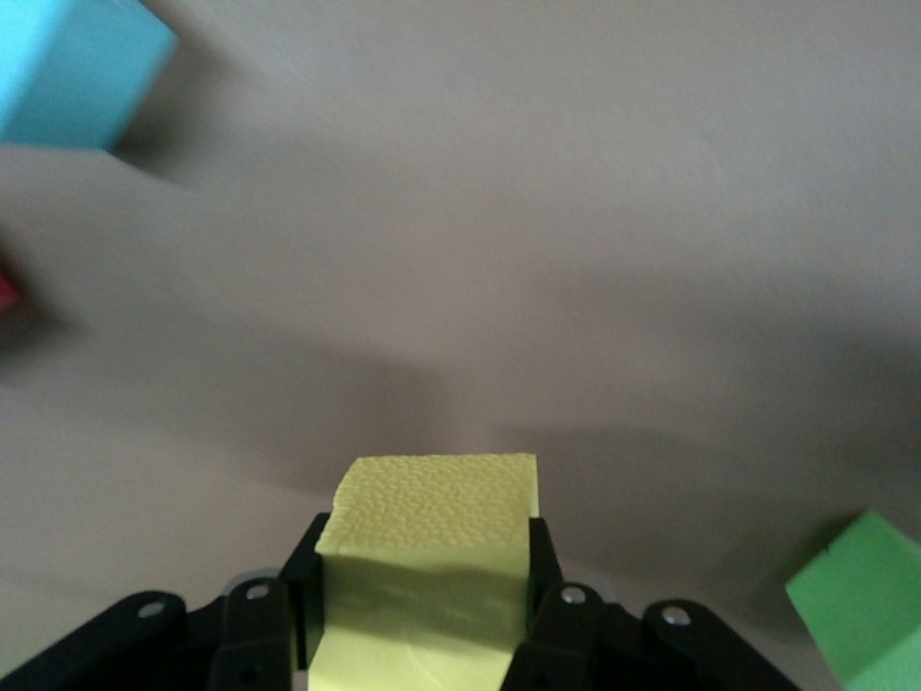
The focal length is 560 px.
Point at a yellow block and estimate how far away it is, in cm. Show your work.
Location: (423, 543)
Edges: (324, 572), (527, 572)
Span in the image = 527 - 324 = 203 px
Physical span: about 4.9 cm
Depth = focal length * physical span / span in the image = 560 * 4.9 / 203 = 13.5 cm
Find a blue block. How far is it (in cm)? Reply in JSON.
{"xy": [81, 61], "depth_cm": 19.5}
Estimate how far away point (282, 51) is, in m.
0.227
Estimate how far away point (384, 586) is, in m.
0.133
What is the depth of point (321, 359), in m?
0.267
